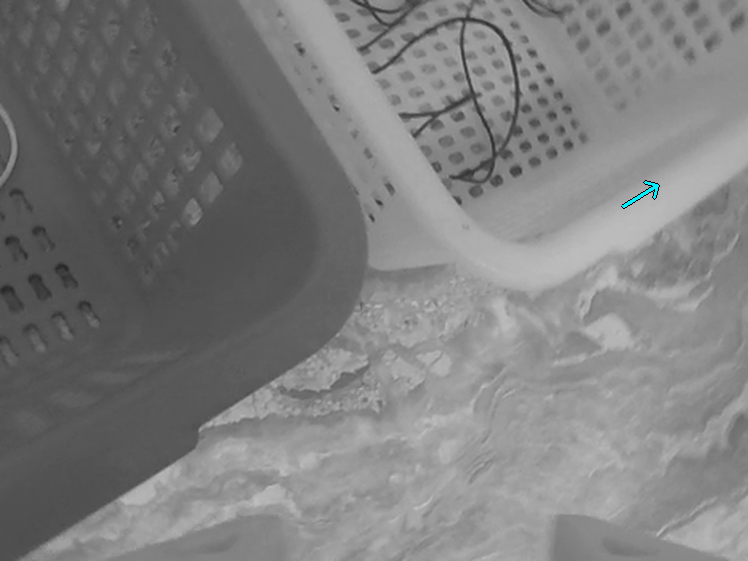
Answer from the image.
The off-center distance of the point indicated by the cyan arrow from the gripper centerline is 82 mm right.
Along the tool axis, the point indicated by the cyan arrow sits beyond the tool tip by 145 mm.
